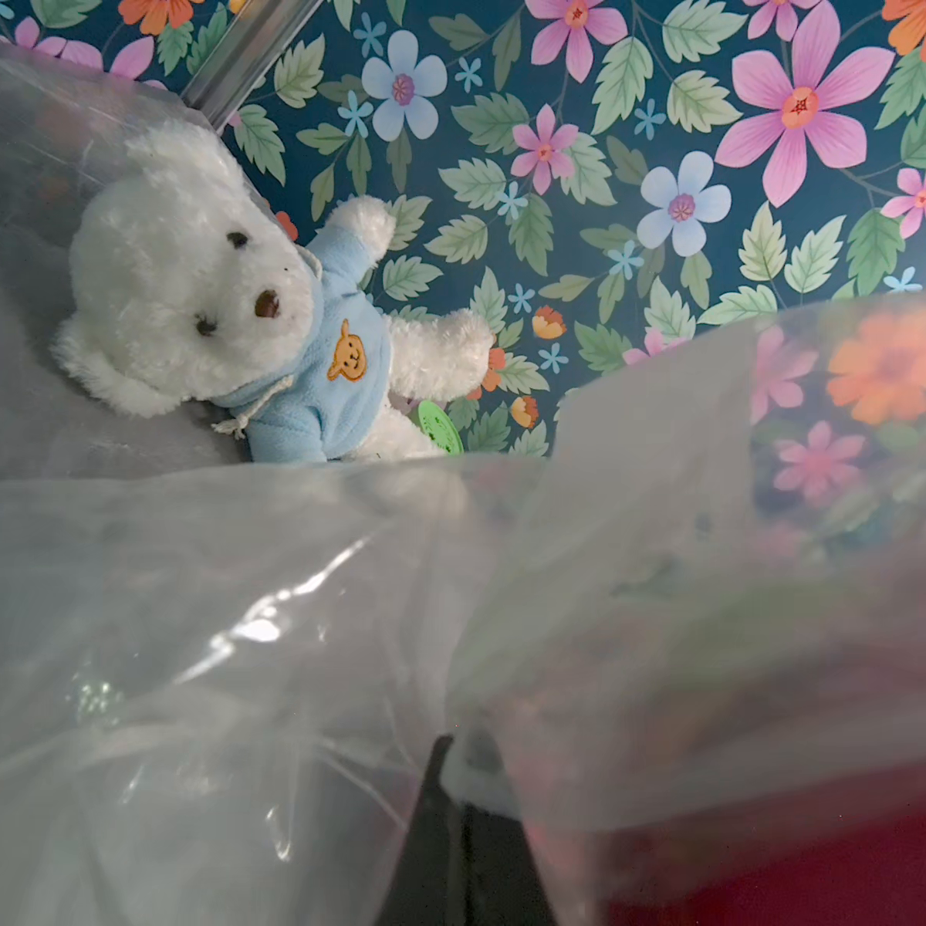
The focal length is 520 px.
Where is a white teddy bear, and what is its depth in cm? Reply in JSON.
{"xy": [217, 313], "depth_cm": 27.1}
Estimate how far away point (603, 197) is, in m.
0.53
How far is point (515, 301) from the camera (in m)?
0.59
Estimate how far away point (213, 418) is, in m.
0.34
